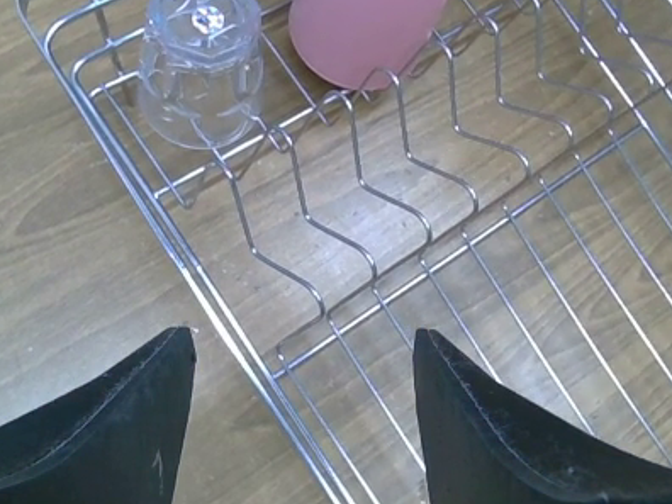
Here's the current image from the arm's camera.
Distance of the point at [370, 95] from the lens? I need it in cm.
About 39.9 cm.
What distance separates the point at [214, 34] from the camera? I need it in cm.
Roughly 28.5 cm from the viewpoint.
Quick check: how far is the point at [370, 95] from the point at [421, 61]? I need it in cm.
Straight line: 4.3 cm.
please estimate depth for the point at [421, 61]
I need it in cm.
About 41.3 cm from the camera.
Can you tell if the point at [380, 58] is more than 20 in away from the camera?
No.
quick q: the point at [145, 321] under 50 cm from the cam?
Yes.
